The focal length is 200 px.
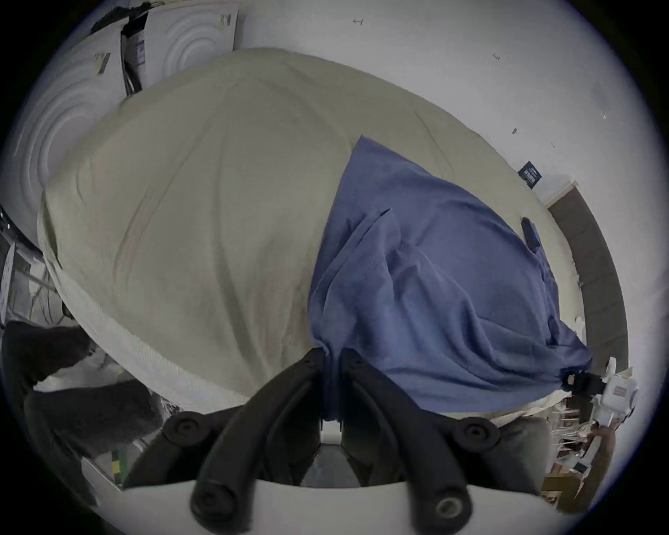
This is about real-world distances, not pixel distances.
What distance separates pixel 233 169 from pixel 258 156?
0.107 feet

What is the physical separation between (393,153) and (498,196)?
0.330m

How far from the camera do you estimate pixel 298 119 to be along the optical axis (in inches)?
8.93

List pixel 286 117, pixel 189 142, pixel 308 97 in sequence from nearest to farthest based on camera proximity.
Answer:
pixel 189 142 → pixel 286 117 → pixel 308 97

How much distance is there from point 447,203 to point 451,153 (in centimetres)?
22.7

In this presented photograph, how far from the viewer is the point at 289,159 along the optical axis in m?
0.195

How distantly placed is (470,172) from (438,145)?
0.094 metres

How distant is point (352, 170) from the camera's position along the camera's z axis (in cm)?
20.8

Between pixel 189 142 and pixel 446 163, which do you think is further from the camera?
pixel 446 163

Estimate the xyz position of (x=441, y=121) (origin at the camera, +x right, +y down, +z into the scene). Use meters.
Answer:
(0.366, -0.504, 0.486)

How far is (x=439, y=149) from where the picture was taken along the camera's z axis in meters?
0.321

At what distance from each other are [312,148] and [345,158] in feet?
0.134

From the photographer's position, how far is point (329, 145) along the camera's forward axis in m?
0.217

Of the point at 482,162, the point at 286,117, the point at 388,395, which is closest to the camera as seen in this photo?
the point at 388,395

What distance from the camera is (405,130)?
0.307m

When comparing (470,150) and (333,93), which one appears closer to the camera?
(333,93)

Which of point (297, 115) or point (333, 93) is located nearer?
point (297, 115)

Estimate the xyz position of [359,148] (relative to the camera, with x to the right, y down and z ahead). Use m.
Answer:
(0.032, -0.158, 0.228)

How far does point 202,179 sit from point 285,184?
91mm

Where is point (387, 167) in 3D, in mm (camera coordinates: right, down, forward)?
(64, -122, 213)

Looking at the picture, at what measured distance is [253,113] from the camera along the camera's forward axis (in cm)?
21.3

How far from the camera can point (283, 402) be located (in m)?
0.062

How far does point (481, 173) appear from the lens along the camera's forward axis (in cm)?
36.7
